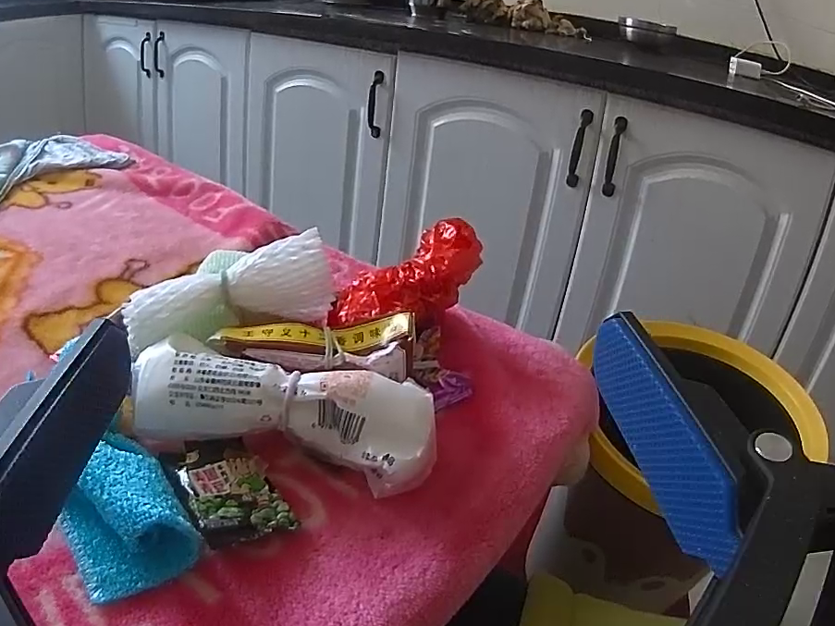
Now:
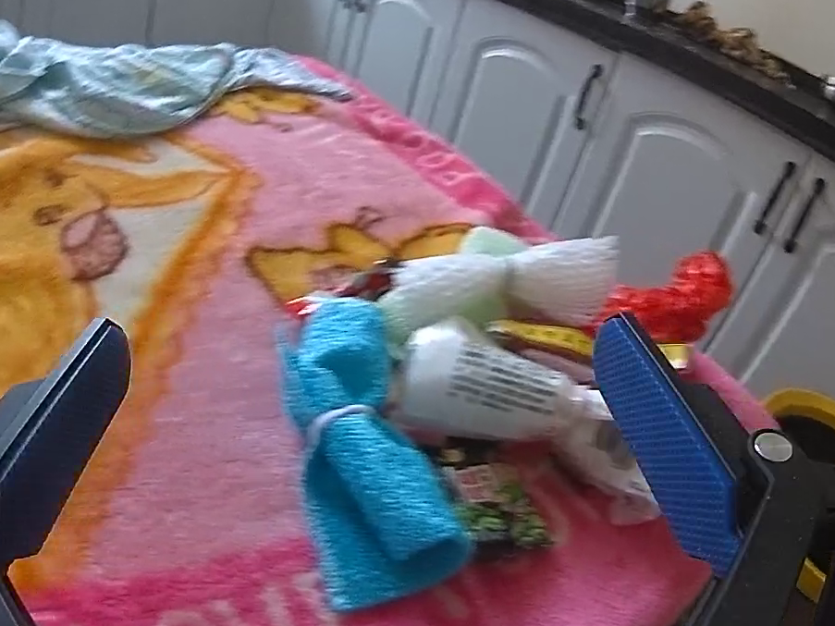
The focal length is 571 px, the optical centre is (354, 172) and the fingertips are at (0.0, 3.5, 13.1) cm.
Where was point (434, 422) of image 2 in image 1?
[165, 430]
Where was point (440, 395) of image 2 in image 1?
[163, 404]
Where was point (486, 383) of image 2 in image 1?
[197, 385]
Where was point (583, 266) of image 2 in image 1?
[290, 263]
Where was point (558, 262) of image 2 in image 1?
[265, 264]
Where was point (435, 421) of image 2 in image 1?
[166, 429]
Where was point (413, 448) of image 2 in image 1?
[141, 453]
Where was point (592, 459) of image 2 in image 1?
[323, 439]
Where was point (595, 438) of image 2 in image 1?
[320, 419]
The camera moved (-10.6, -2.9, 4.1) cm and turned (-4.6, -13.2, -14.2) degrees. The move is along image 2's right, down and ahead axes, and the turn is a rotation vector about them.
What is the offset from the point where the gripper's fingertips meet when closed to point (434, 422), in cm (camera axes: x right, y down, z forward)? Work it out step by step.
In image 1: (165, 430)
Lens distortion: too large to triangulate
Depth ~ 26.6 cm
Right of the camera ~ 4.0 cm
Down from the camera ~ 12.6 cm
From the fingertips = (right, down, depth) - fingertips = (4.0, 12.6, 26.6) - (0.0, 3.5, 13.1) = (4.0, 9.1, 13.5) cm
Would closing now pinch that exact spot? no
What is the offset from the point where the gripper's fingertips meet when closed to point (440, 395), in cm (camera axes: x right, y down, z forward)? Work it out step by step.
In image 1: (163, 404)
Lens distortion: too large to triangulate
Depth ~ 26.8 cm
Right of the camera ~ 4.3 cm
Down from the camera ~ 11.1 cm
From the fingertips = (right, down, depth) - fingertips = (4.3, 11.1, 26.8) - (0.0, 3.5, 13.1) = (4.3, 7.6, 13.7) cm
Would closing now pinch that exact spot? no
